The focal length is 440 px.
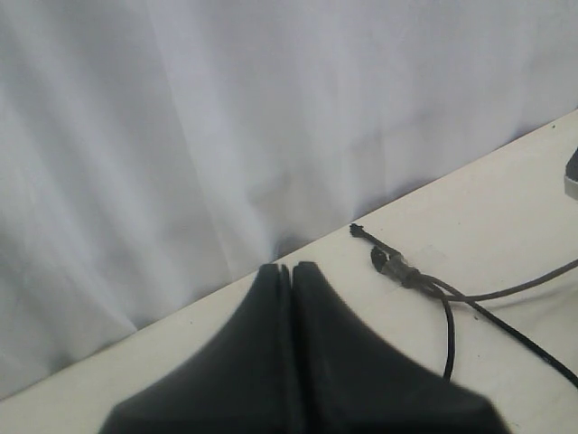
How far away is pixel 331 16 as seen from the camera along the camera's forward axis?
48.1cm

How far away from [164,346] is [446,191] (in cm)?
43.8

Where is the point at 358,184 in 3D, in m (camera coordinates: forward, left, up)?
(0.621, -0.100, 0.017)

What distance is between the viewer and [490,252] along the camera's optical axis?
21.41 inches

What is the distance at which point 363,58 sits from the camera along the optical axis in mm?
525

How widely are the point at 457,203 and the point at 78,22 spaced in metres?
0.51

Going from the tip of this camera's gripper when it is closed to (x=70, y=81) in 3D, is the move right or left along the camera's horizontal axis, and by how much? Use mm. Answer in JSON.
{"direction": "left", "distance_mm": 194}

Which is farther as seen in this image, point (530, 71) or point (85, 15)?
point (530, 71)

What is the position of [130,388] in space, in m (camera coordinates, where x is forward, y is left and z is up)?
(0.494, 0.173, -0.211)

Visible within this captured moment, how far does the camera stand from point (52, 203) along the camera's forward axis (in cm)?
43.7

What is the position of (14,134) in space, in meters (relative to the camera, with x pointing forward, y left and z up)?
(0.395, 0.240, 0.055)

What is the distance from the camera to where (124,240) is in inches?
19.50

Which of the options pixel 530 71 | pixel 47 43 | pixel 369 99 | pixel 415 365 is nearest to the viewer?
pixel 415 365

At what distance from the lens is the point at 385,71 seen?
549mm

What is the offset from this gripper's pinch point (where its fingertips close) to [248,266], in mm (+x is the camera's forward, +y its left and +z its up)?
(477, 54, -61)

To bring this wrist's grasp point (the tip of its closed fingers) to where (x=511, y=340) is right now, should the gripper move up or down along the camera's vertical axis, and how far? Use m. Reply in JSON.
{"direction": "down", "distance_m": 0.112}

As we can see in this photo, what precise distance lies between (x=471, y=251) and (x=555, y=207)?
0.449 ft

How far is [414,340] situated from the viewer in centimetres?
47.1

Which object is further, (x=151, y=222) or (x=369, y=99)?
(x=369, y=99)

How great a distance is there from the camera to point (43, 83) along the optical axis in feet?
1.28

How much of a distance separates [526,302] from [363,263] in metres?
0.18

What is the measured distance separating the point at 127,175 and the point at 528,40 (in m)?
0.57

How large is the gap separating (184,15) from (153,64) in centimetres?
5.3

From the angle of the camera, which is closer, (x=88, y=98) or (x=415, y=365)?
(x=415, y=365)

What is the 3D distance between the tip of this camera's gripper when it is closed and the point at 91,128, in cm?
37.1

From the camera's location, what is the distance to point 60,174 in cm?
43.2

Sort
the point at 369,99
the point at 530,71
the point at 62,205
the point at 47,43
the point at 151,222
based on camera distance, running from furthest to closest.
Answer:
the point at 530,71 > the point at 369,99 > the point at 151,222 > the point at 62,205 > the point at 47,43
